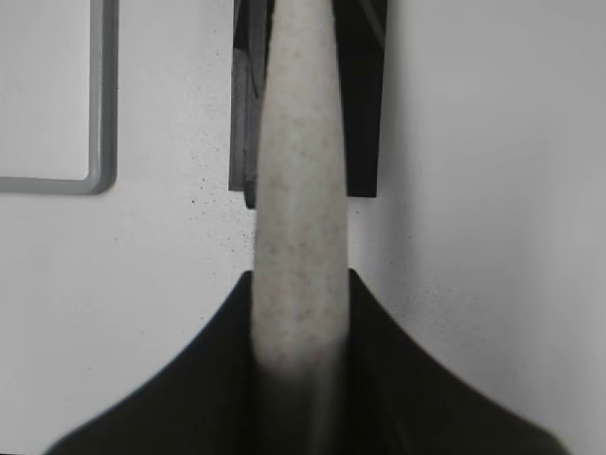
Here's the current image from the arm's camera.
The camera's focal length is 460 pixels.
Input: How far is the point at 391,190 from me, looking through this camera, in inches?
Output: 9.6 in.
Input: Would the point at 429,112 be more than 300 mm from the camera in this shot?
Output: Nope.
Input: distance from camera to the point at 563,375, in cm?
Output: 24.9 cm.
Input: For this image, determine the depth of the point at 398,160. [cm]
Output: 24.4 cm.
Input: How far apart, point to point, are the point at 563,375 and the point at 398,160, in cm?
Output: 14.4 cm.
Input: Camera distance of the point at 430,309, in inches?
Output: 9.8 in.
